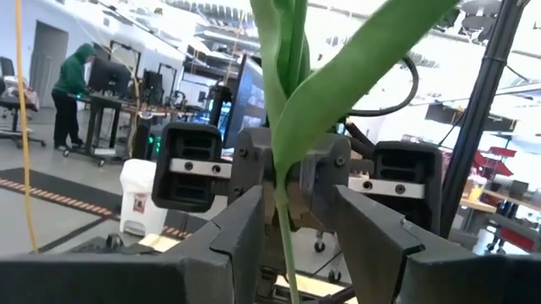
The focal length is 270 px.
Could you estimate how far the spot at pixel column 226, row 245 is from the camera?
0.06 m
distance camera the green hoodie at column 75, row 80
4.06 m
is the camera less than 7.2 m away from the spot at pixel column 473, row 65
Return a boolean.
true
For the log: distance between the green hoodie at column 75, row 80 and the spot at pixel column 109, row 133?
1.08 m
